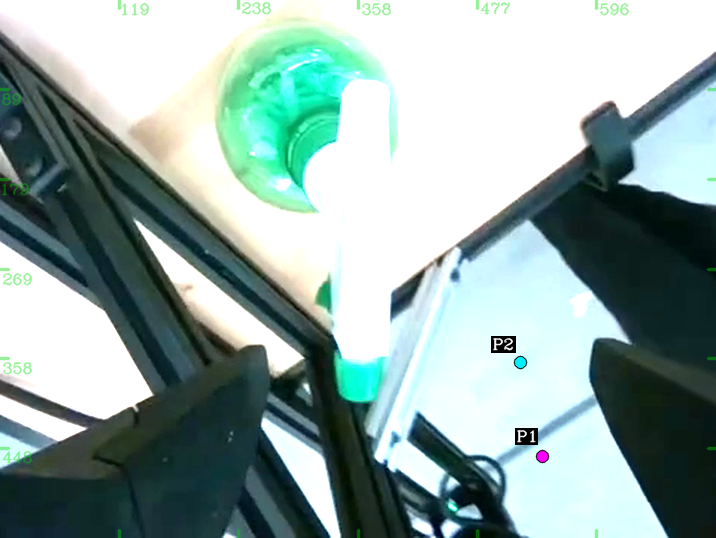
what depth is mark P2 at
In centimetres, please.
151.3cm
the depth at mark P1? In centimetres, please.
181.5cm
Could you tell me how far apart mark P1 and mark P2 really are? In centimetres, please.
55.5cm
